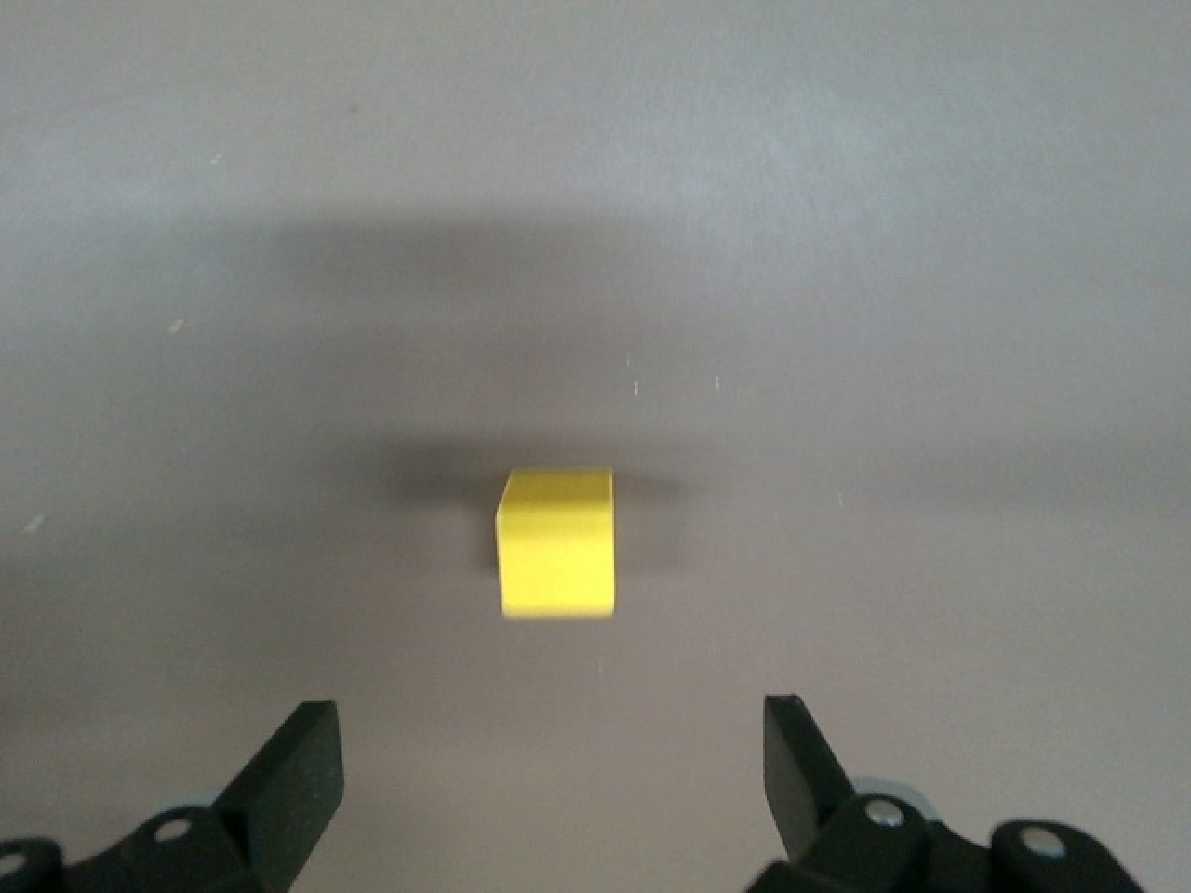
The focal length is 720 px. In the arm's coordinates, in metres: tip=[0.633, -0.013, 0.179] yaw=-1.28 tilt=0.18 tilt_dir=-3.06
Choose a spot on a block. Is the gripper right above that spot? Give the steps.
Block: pixel (559, 540)
Where the gripper would land: (588, 459)
Gap right in the picture ≈ -0.010 m
Gap up in the picture ≈ -0.018 m
Picture right, in the arm's axes = (cos(yaw), sin(yaw)) = (cos(-1.28), sin(-1.28)) = (0.287, -0.958)
Picture up, in the arm's axes = (-sin(yaw), cos(yaw)) = (0.958, 0.287)
Move = gap right * picture right + gap up * picture up = -0.010 * (0.287, -0.958) + (-0.018) * (0.958, 0.287) = (-0.020, 0.004) m
Target = tip + move = (0.633, -0.013) + (-0.020, 0.004) = (0.613, -0.009) m
Length of the move = sqrt((-0.020)^2 + 0.004^2) = 0.02040 m
Lined up (within 0.02 m)? 0.02040 >= 0.02, so no
